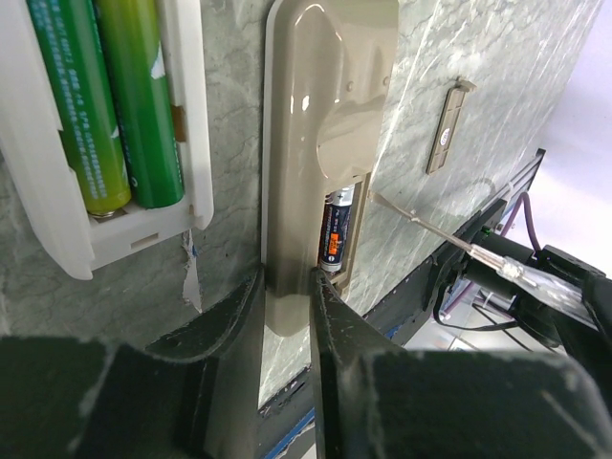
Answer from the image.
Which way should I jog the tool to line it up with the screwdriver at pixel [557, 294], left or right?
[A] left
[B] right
[B]
